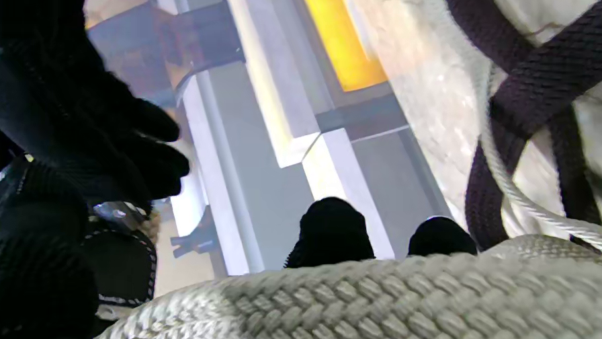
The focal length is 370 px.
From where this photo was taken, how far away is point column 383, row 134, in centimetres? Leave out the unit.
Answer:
51.0
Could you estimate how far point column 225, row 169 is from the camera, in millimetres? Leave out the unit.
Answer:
482
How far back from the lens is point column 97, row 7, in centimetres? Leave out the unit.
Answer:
58.6
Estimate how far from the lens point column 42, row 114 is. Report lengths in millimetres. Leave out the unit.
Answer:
105
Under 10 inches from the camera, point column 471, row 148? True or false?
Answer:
False
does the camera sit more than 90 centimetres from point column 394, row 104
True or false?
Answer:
False
